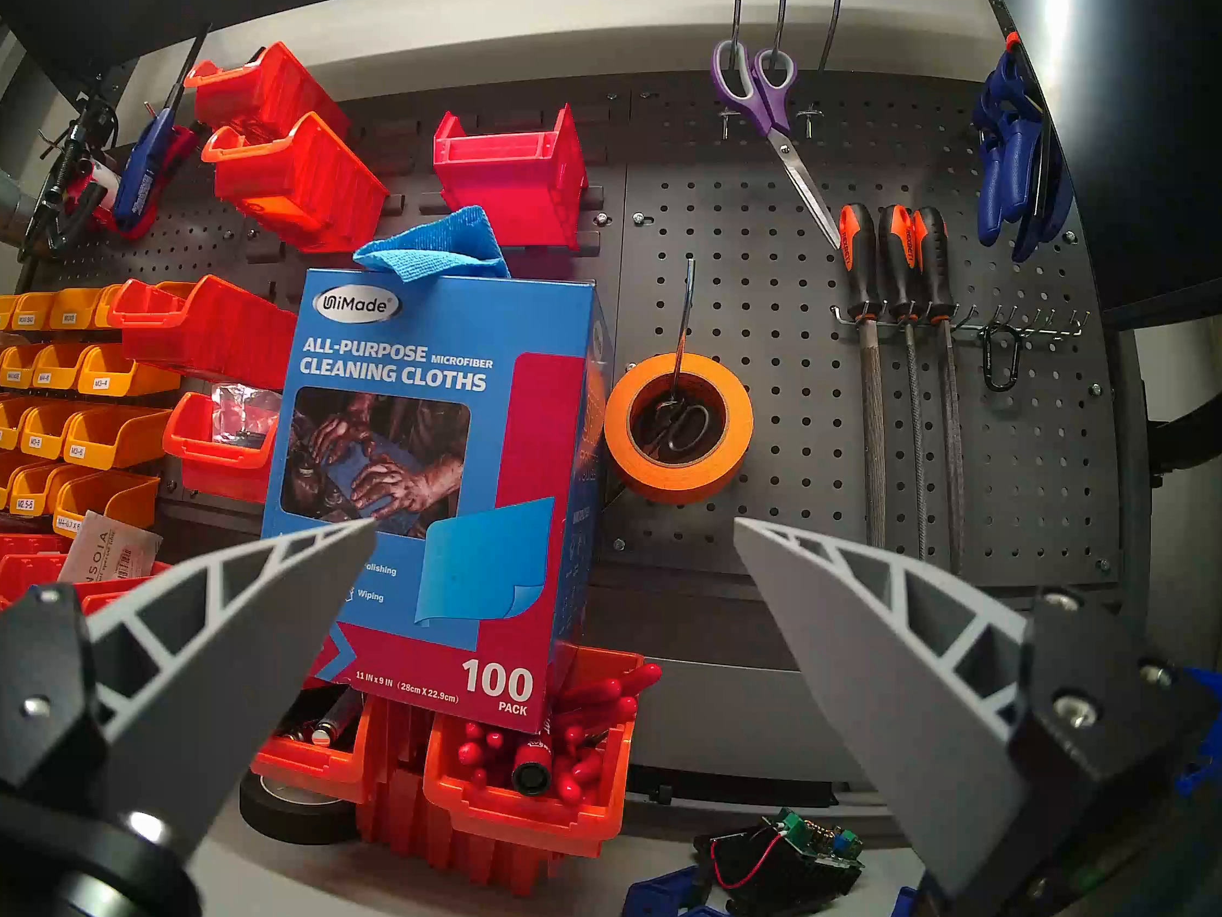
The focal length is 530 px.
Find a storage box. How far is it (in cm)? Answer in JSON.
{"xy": [441, 413], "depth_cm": 28.7}
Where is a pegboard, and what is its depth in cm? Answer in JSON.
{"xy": [891, 139], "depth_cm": 47.6}
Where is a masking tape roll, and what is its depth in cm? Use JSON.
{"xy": [678, 484], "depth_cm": 37.8}
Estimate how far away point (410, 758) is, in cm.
32.0
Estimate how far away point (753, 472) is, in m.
0.432
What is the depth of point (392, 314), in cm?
30.2
